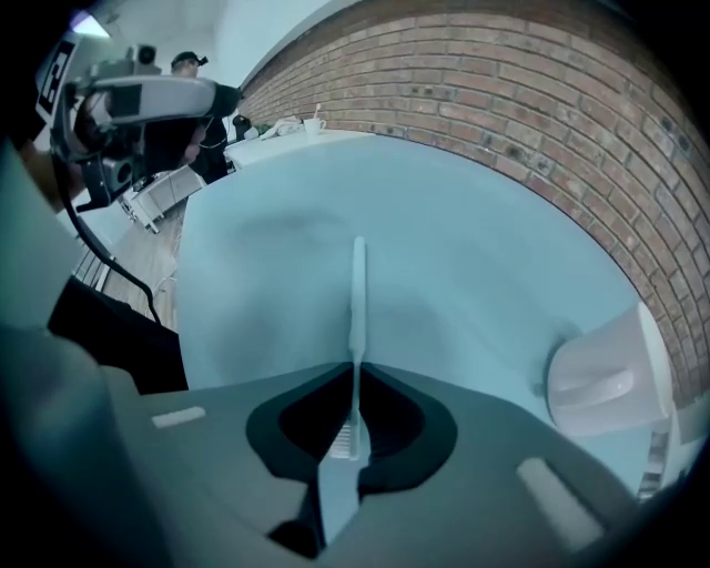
point [414, 182] vs the toothbrush at [358, 298] farther ... point [414, 182]
point [425, 195] minus point [449, 257] depth (centimetres) ... 8
the toothbrush at [358, 298] → point [256, 243] length (centimetres) ... 13
line length point [308, 166] to point [231, 198] (centimetres) ... 18
camera-nearest of point [308, 166] and point [231, 198] ... point [231, 198]
point [256, 243] depth (centimetres) ... 17
point [212, 302] camera distance (centimetres) ... 12
distance point [212, 302] to point [449, 257] (centimetres) ... 23
